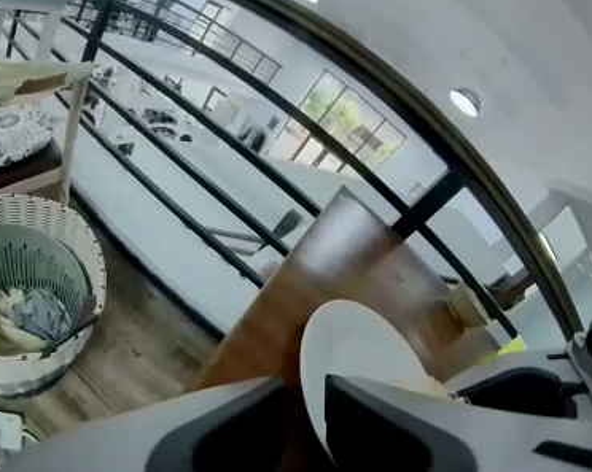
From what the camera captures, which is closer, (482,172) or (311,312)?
(311,312)

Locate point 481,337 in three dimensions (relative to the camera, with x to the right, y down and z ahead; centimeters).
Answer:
(47.3, 25.2, 48.4)

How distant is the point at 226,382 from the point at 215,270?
84.1 cm

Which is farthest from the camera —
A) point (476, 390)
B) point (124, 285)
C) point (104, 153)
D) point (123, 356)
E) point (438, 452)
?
point (104, 153)

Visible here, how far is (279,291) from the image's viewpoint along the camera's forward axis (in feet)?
0.581

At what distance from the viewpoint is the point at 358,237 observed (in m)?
0.375

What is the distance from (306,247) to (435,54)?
459.6 centimetres

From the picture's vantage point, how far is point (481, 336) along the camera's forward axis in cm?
49.0

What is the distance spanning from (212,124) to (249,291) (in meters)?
0.595

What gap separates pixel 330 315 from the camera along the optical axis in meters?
0.179

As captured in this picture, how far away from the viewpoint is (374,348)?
0.622ft

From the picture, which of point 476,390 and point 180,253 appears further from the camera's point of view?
point 180,253

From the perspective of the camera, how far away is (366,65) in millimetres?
511

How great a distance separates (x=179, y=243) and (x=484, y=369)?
3.212 ft

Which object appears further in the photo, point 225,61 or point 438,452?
point 225,61

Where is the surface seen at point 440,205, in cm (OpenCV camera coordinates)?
(38.0, -8.7, 58.1)

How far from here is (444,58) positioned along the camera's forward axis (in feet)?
9.846

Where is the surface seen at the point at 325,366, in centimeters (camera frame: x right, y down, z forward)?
(2.0, 8.8, 14.8)

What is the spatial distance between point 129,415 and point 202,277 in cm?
90.0

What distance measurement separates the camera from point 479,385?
0.376 ft

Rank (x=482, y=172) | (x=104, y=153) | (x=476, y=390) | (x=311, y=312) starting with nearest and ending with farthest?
(x=476, y=390), (x=311, y=312), (x=482, y=172), (x=104, y=153)

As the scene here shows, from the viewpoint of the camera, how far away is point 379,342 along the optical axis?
196mm

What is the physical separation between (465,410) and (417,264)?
1.667 ft
